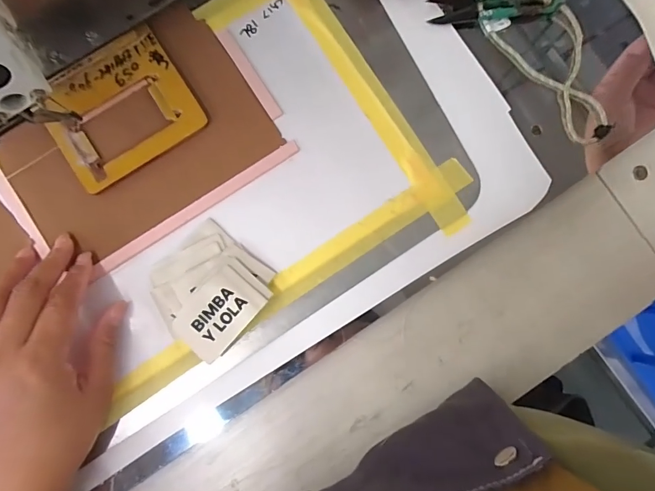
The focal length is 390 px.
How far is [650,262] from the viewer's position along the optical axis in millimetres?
304

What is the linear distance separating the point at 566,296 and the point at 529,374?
0.07 meters

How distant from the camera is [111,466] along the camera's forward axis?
0.898 ft

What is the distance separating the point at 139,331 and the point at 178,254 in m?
0.06

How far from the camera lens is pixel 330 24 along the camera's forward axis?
12.39 inches

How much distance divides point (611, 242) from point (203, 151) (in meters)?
0.33

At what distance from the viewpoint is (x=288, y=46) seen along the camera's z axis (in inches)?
12.41

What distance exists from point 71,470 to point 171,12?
340 millimetres

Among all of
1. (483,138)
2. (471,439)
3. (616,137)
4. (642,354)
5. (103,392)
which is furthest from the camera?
(642,354)

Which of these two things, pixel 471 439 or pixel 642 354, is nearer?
pixel 471 439

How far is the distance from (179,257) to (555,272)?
0.29 metres

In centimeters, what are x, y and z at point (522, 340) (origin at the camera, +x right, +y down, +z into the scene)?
(15.5, 7.5, 30.1)

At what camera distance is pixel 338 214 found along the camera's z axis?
0.30 meters

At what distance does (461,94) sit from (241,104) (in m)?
0.17

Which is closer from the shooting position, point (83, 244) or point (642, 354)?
point (83, 244)

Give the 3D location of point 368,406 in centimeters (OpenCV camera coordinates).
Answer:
(3.2, 12.7, 29.9)

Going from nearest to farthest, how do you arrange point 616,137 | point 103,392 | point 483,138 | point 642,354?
point 103,392 < point 483,138 < point 616,137 < point 642,354

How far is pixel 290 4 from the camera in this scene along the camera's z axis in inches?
12.56

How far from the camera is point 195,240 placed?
0.955 feet

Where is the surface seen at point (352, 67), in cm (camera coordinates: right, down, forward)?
(2.0, -13.9, 30.9)

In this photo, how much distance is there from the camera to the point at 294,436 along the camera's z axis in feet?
0.98

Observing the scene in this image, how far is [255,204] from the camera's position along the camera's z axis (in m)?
0.30

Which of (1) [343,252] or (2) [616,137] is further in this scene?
(2) [616,137]
